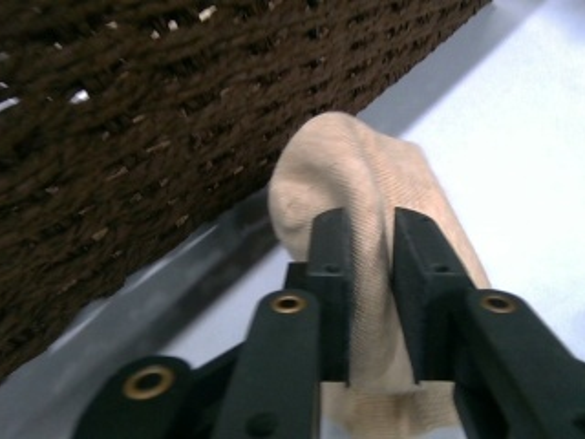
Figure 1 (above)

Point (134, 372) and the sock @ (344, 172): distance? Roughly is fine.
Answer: 6 cm
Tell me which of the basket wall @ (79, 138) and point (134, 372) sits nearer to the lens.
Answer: Point (134, 372)
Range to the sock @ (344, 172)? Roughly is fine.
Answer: 10 cm
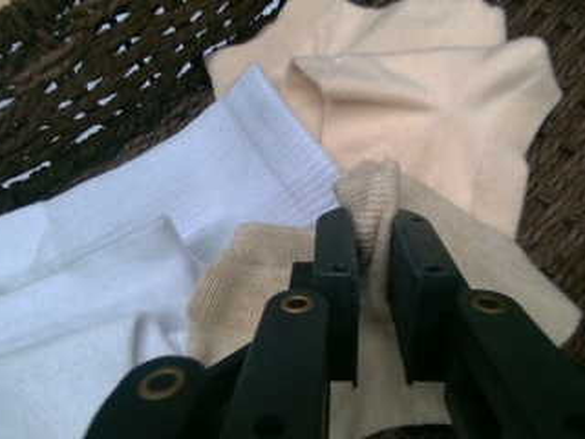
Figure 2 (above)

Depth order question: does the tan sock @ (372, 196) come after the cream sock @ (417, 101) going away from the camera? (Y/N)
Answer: N
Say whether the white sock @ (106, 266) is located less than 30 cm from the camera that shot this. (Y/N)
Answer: Y
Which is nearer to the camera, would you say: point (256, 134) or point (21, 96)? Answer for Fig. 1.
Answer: Point (21, 96)
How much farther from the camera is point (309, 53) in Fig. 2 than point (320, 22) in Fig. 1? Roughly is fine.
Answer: 3 cm
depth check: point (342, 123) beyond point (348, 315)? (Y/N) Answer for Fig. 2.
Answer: Y
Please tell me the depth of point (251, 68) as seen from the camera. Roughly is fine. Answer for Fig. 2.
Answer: 15 cm
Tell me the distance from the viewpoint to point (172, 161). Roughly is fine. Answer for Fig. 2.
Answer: 16 cm
